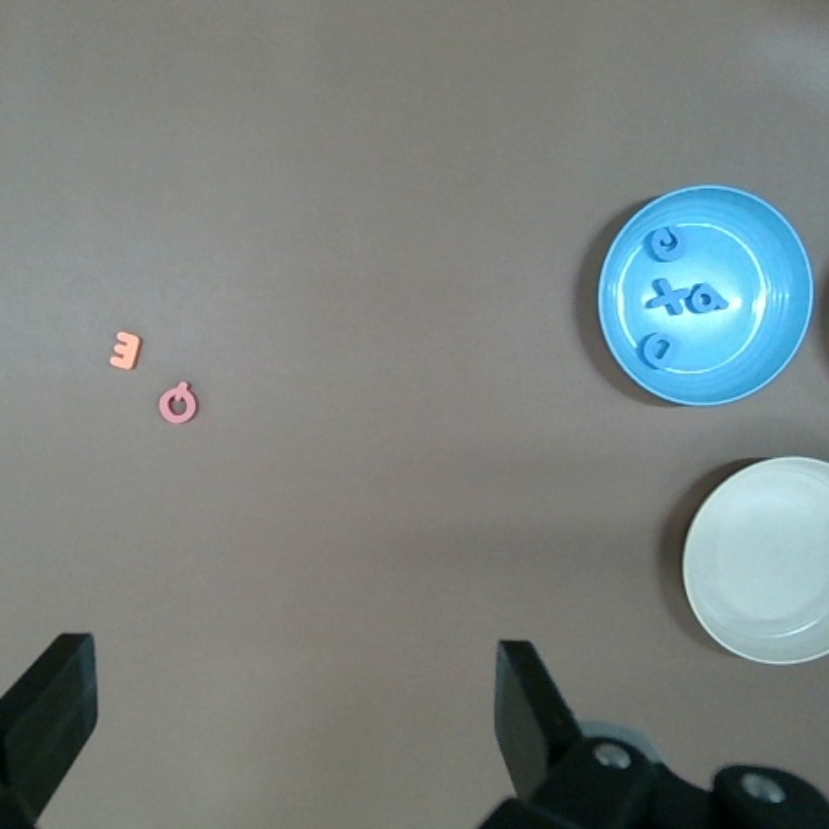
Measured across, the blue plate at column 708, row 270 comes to 19.2 cm.
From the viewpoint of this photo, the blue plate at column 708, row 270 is 63.0 cm away.
